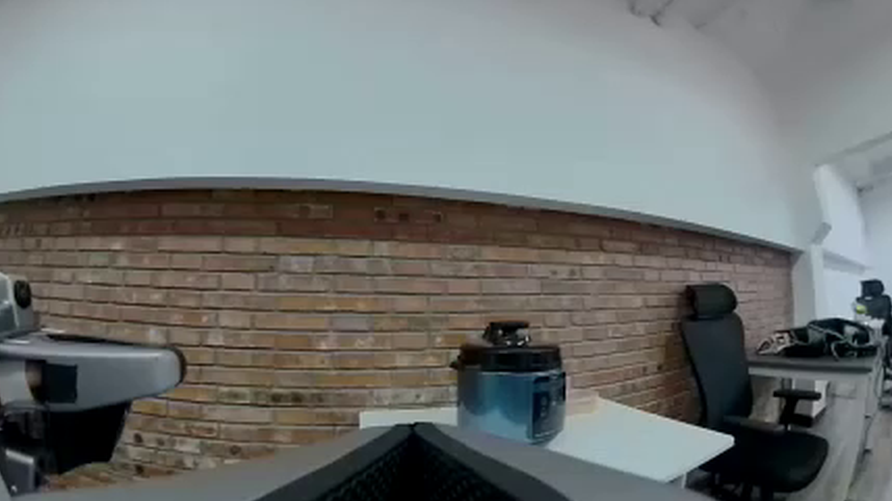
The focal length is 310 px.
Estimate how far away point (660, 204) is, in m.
1.084
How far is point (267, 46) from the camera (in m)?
0.873
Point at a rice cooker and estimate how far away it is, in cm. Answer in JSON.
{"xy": [512, 379], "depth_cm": 61.7}
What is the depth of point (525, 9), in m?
1.108
